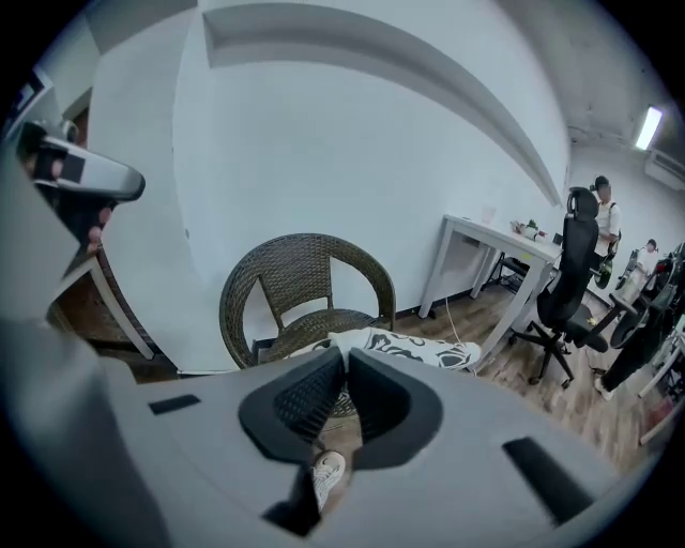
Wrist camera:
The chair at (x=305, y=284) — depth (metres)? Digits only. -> 0.607
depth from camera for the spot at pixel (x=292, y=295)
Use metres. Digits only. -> 0.582
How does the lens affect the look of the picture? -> Strong fisheye bending with dark corners
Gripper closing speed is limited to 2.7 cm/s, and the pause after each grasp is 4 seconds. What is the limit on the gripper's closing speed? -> 2.7 cm/s
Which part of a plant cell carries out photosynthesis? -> The chloroplast
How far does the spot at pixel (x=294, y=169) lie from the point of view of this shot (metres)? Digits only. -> 0.509
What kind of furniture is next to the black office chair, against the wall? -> A white desk stands next to the black office chair.
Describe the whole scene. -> This is a wide fisheye view of an indoor room with pale walls and a wood-look floor. A brown woven armchair is near the middle, with a desk, a black office chair and people off to the right. Dark gripper jaws stick out at the bottom.
